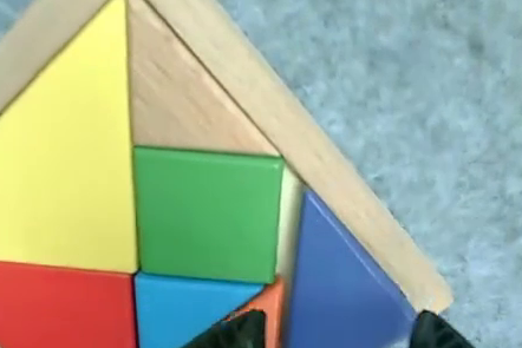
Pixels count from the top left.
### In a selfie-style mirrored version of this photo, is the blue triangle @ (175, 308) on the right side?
Yes

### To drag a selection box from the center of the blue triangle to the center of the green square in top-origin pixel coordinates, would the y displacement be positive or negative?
Negative

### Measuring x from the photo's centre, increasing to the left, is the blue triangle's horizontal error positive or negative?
Positive

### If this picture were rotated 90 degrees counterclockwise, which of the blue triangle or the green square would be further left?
The green square

